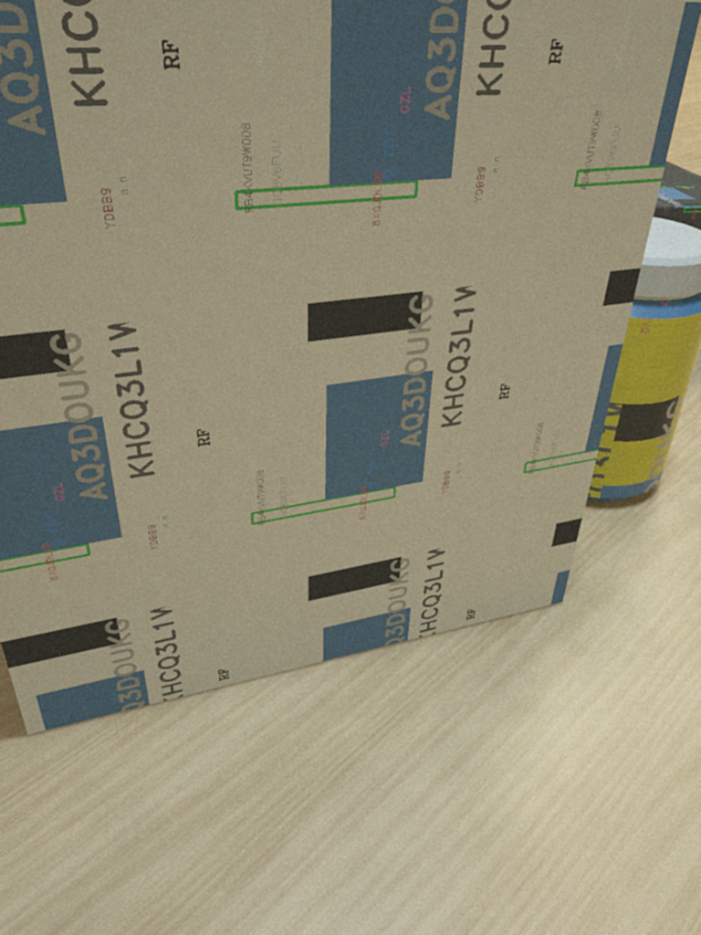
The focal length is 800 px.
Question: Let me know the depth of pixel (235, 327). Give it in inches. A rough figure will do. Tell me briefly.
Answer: It's 7 inches away.

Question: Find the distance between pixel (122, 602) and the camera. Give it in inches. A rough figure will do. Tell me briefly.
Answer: Estimated at 8 inches.

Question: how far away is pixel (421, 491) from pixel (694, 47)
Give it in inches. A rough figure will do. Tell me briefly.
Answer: About 89 inches, straight-line.

